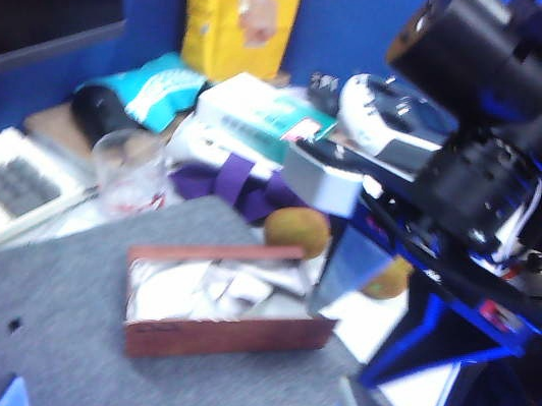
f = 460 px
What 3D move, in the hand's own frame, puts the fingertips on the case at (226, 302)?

Right 0.009 m, down 0.196 m and forward 0.241 m

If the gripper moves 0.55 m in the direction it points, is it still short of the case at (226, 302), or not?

No

